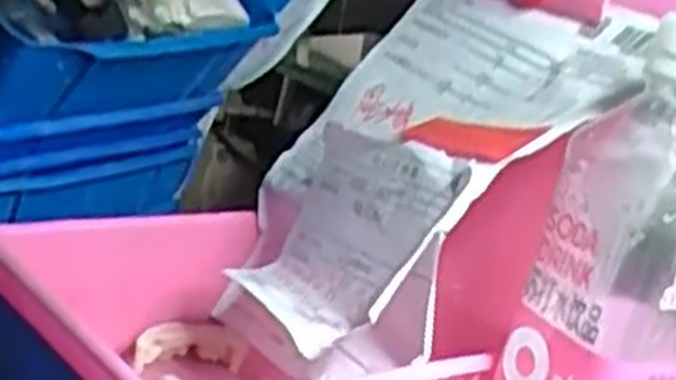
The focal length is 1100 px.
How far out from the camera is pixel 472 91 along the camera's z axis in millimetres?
479

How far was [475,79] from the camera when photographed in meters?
0.481

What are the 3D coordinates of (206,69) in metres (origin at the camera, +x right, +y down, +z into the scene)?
(-0.066, -0.060, 0.549)

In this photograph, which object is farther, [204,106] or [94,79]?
[204,106]

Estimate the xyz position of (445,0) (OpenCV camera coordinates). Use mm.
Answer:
(47, -84, 514)

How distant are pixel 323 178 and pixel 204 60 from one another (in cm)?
10.7

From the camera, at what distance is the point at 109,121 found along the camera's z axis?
50.7 cm

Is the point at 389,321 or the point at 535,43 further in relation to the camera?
the point at 535,43

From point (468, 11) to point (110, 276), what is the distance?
0.643ft

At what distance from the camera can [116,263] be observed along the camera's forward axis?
0.469 metres

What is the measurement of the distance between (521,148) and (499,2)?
0.114 meters

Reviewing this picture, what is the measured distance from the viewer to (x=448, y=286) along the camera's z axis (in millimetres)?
456

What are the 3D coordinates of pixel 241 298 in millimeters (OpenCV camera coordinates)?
(-44, 50, 503)

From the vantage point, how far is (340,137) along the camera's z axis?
0.470 metres

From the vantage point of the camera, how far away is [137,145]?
0.545 m

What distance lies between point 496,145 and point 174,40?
0.545ft

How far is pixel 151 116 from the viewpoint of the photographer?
532 millimetres

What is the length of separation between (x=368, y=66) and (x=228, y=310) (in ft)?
0.424

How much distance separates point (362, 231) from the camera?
0.432 m

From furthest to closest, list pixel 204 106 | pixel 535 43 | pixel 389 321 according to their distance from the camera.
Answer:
1. pixel 204 106
2. pixel 535 43
3. pixel 389 321

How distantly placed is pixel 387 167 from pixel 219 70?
163 mm

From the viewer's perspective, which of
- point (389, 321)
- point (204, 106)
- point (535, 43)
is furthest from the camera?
point (204, 106)
